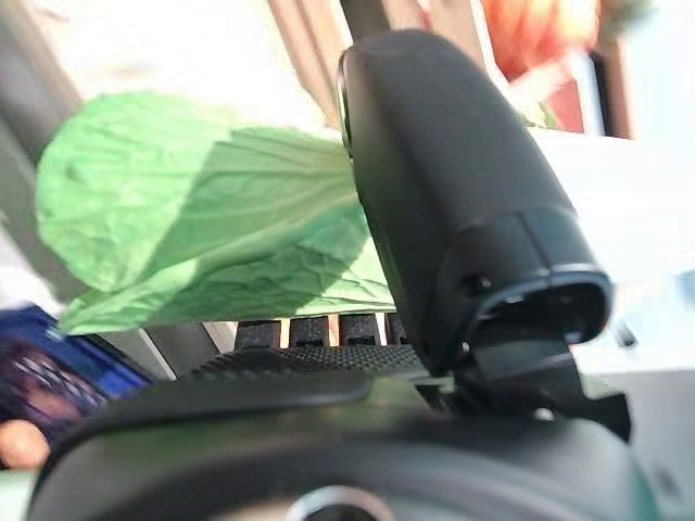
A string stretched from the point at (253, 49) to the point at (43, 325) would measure 483 millimeters.
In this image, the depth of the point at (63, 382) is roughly 400 millimeters.
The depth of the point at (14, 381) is 404 millimeters.
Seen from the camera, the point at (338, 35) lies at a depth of 491 millimeters.
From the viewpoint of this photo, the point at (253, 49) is 536 millimeters away.
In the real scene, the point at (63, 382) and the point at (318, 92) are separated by 552 millimeters, point to point.
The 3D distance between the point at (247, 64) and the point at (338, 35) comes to 154 millimeters.
